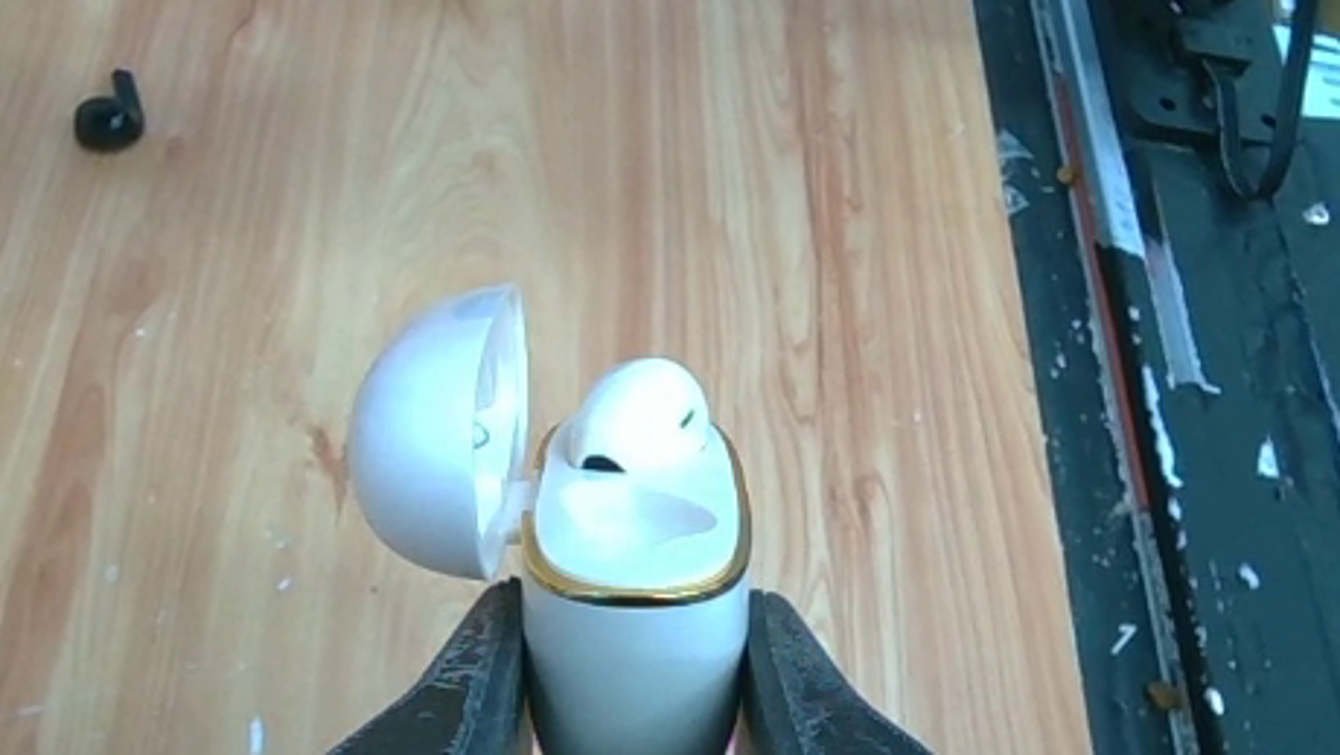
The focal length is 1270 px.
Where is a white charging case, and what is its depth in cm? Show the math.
Position in the image: (633, 537)
Opposite edges: (423, 315), (733, 728)
Size in pixels = sqrt((733 - 423)^2 + (728 - 315)^2) = 516 px
Actual size ≈ 4.9 cm
Depth = focal length * actual size / size in pixels = 1270 * 4.9 / 516 = 12.1 cm
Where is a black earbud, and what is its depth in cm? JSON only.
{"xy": [109, 120], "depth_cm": 35.1}
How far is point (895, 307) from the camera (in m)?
0.388
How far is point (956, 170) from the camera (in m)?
0.420
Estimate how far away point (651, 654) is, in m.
0.114
